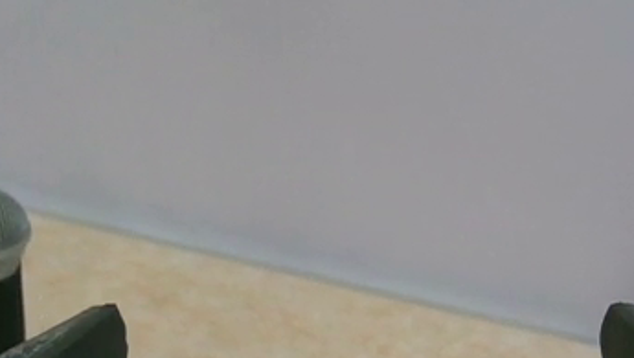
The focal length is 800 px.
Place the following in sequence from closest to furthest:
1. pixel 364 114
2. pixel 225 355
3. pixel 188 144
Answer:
pixel 225 355 → pixel 364 114 → pixel 188 144

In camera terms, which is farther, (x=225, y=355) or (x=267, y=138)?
(x=267, y=138)

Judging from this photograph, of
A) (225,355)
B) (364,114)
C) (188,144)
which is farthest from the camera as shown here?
(188,144)

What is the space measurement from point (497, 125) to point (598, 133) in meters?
0.09

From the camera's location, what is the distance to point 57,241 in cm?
82.8

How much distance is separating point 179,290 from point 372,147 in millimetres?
234

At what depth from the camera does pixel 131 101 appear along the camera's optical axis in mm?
818

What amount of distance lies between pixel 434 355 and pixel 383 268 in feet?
0.41

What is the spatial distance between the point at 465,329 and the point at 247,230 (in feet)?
0.83

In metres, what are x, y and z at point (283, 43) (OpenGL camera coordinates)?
(-0.029, 0.126, -0.754)

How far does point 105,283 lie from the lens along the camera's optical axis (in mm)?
778

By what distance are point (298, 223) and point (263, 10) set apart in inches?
8.83

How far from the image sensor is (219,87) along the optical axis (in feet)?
2.59

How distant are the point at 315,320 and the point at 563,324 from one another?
0.27 metres

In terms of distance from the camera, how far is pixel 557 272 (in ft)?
2.62

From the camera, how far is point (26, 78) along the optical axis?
83.1 centimetres

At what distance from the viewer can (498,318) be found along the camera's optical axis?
82.2 cm

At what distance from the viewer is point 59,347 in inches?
4.65

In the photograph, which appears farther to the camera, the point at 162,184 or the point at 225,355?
the point at 162,184

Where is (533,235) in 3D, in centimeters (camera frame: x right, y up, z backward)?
(22.0, -5.8, -78.6)

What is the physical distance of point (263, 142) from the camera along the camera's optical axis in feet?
2.64

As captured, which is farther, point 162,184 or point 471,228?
point 162,184

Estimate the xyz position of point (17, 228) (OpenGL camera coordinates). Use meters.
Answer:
(-0.171, -0.029, -0.470)
